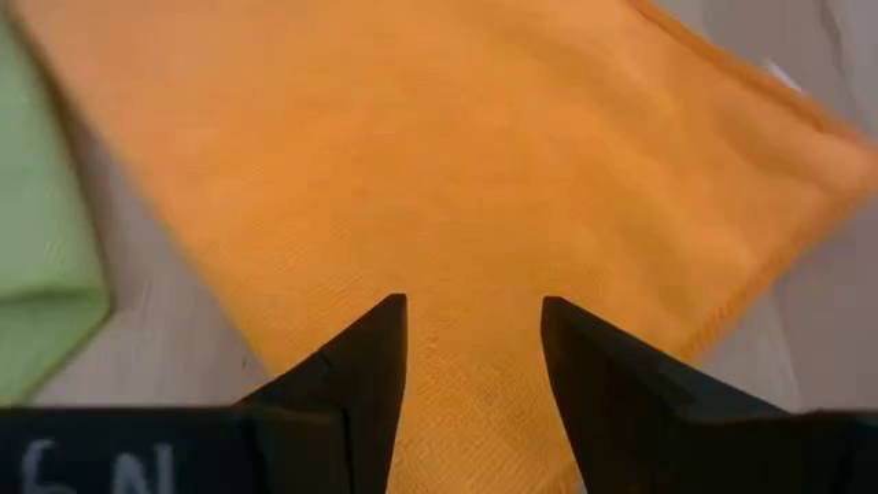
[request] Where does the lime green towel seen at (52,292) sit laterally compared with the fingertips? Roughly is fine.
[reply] left: 5 inches
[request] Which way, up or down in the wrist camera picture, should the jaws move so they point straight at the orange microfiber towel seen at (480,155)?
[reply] up
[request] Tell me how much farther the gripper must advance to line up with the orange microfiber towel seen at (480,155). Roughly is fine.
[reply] 3 inches
